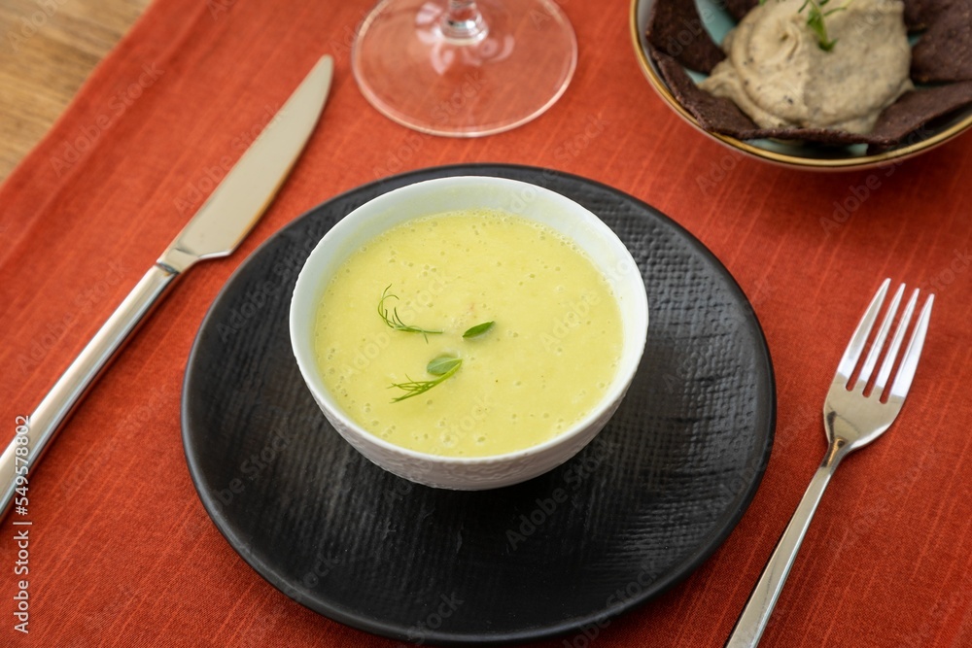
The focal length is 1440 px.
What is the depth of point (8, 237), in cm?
55.9
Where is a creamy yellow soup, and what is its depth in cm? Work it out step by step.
Position in the image: (452, 300)
Opposite edges: (315, 341), (621, 329)
Apparent span = √((621 - 315)² + (341 - 329)²) = 306 px
True span ≈ 9.9 cm
Distance from the camera = focal length · true span / apparent span = 1440 · 9.9 / 306 = 46.6 cm
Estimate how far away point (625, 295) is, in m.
0.47
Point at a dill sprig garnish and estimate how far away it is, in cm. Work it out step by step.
Position in the image: (433, 368)
Opposite edges: (392, 399), (462, 358)
Apparent span = √((462 - 392)² + (399 - 358)²) = 81 px
True span ≈ 2.5 cm
Distance from the camera = focal length · true span / apparent span = 1440 · 2.5 / 81 = 44.4 cm
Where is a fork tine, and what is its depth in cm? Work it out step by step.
Position in the image: (879, 340)
Opposite edges: (858, 389), (903, 284)
Apparent span = √((903 - 858)² + (389 - 284)²) = 114 px
True span ≈ 4.1 cm
Distance from the camera = focal length · true span / apparent span = 1440 · 4.1 / 114 = 51.8 cm
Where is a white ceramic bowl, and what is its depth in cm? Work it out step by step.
Position in the image: (444, 202)
Opposite edges: (290, 330), (645, 310)
Apparent span = √((645 - 290)² + (330 - 310)²) = 356 px
True span ≈ 11.6 cm
Distance from the camera = focal length · true span / apparent span = 1440 · 11.6 / 356 = 46.9 cm
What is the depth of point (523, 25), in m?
0.64
